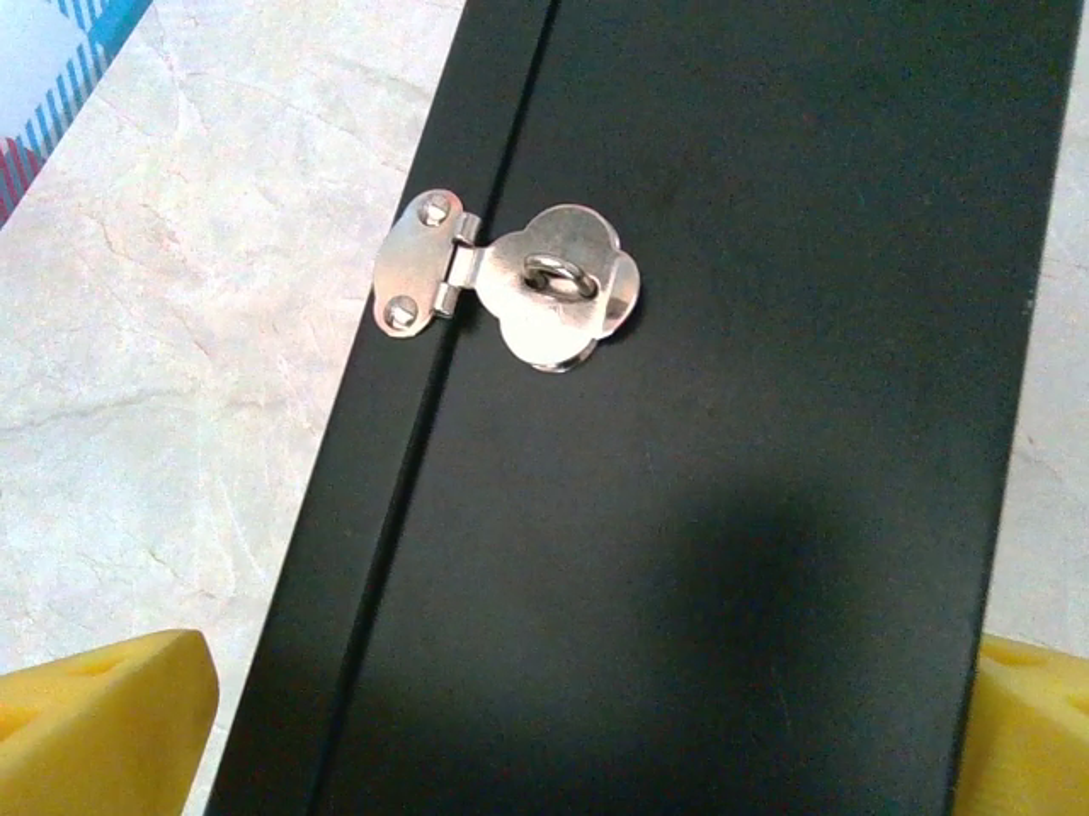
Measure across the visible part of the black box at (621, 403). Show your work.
True size ≈ 8.3 cm
Edges: (349, 360), (1006, 465)
Apparent size = √((1006 − 349)² + (465 − 360)²) = 665 px
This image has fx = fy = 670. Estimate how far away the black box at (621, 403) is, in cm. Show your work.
Depth = focal length × true size ÷ apparent size = 670 × 8.3 ÷ 665 = 8.4 cm
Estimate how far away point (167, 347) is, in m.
0.345
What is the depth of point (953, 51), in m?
0.086
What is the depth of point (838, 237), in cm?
8.4
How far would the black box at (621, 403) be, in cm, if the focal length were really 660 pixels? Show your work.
Depth = focal length × true size ÷ apparent size = 660 × 8.3 ÷ 665 = 8.2 cm
